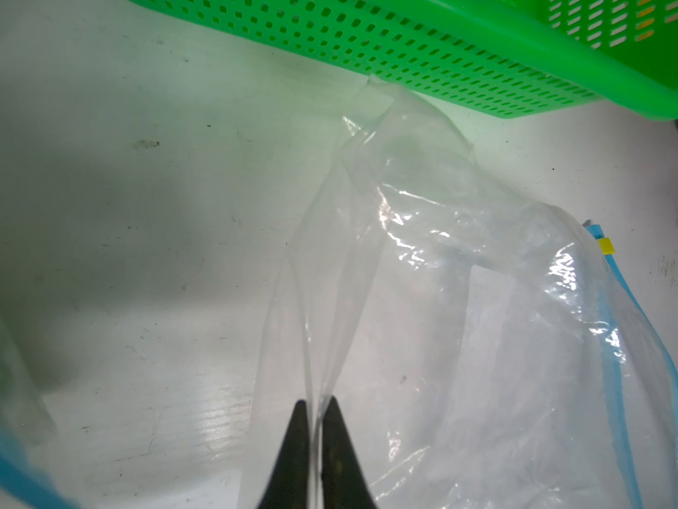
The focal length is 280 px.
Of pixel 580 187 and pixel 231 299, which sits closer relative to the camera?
pixel 231 299

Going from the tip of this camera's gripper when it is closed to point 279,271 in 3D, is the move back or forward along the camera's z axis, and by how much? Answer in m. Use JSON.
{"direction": "forward", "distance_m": 0.073}

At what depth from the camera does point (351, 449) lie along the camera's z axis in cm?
7.4

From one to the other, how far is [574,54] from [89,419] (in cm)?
26.8

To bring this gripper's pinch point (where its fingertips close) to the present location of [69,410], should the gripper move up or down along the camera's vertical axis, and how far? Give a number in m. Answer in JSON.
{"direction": "down", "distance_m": 0.023}

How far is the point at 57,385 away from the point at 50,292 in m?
0.042

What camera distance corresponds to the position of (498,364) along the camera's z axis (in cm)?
22.8

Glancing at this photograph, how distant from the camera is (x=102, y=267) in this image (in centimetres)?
13.3

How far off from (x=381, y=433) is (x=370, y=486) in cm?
14.6

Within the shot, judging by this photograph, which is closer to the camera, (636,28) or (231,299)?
(231,299)

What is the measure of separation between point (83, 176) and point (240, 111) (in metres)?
0.086

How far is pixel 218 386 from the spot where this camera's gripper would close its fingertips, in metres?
0.089

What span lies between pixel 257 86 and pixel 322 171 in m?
0.059

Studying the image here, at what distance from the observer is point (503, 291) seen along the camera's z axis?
0.232m

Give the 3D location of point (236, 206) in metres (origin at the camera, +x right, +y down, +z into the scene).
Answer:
(-0.059, -0.026, 0.158)

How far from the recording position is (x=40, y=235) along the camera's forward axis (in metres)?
0.122

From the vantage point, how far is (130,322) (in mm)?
138

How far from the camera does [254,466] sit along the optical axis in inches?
6.61

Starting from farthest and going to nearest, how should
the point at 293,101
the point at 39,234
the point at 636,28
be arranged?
the point at 636,28, the point at 293,101, the point at 39,234

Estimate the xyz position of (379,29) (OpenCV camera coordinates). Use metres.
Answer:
(0.019, -0.098, 0.133)

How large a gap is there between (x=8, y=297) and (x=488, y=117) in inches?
12.39

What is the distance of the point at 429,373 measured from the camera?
203 millimetres

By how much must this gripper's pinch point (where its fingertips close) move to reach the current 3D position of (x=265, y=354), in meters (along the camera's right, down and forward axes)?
(-0.035, 0.007, 0.072)

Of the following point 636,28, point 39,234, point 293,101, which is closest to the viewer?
point 39,234

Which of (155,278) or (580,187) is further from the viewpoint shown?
(580,187)

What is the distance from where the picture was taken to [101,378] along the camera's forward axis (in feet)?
0.440

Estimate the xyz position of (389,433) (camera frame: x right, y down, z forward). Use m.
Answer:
(0.032, 0.111, 0.196)
